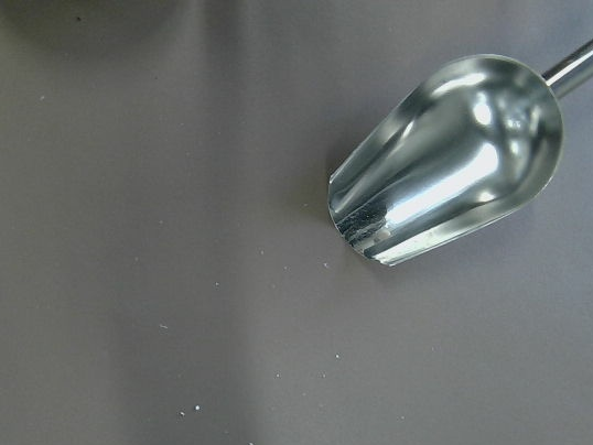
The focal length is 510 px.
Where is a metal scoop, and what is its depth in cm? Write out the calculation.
Pixel: (449, 154)
Opposite edges: (454, 61), (546, 184)
Size in pixels = sqrt((546 - 454)^2 + (184 - 61)^2) = 154 px
Actual size: about 9.4 cm
Depth = focal length * actual size / size in pixels = 510 * 9.4 / 154 = 31.1 cm
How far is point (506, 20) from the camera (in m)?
0.342
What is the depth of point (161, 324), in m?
0.349
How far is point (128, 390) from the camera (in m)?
0.350
